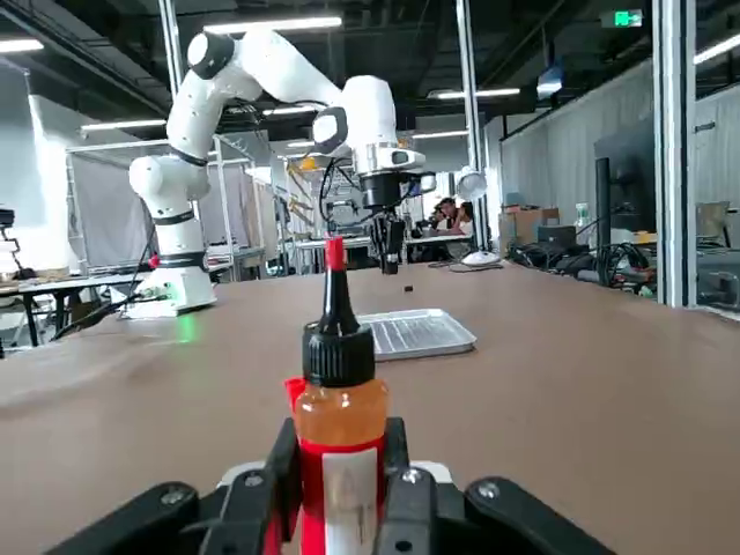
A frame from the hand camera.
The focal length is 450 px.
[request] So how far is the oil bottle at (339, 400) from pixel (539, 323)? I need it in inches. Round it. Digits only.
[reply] 26
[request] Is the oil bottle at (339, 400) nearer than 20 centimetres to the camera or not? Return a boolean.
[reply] True
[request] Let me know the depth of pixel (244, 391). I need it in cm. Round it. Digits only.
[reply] 53
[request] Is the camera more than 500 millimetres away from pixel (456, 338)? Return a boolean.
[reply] True
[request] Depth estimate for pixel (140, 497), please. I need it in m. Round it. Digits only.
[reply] 0.10
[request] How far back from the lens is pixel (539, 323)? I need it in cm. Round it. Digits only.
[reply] 72
